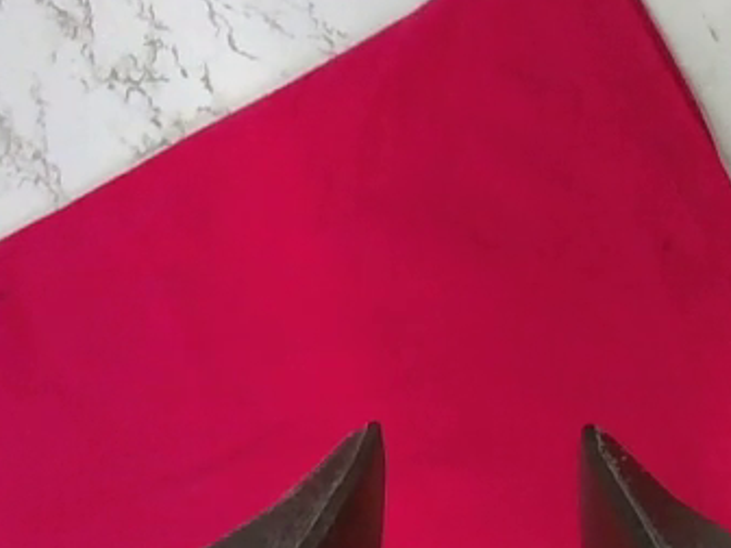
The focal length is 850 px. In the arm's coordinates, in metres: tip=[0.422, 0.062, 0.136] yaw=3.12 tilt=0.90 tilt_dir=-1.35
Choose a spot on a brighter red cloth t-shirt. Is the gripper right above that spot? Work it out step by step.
Brighter red cloth t-shirt: at (477, 240)
Going straight down, the gripper lands at: (595, 402)
Gap right in the image ~ -0.037 m
Gap up in the image ~ 0.051 m
Image right, in the arm's axes = (cos(yaw), sin(yaw)) = (cos(3.12), sin(3.12)) = (-1.000, 0.022)
Image up, in the arm's axes = (-sin(yaw), cos(yaw)) = (-0.022, -1.000)
Move = gap right * image right + gap up * image up = -0.037 * (-1.000, 0.022) + 0.051 * (-0.022, -1.000) = (0.036, -0.052) m
New position = tip + move = (0.422, 0.062) + (0.036, -0.052) = (0.458, 0.010) m
Length of the move = sqrt(0.036**2 + (-0.052)**2) = 0.063 m
Lined up (within 0.02 m)? 0.063 >= 0.02, so no
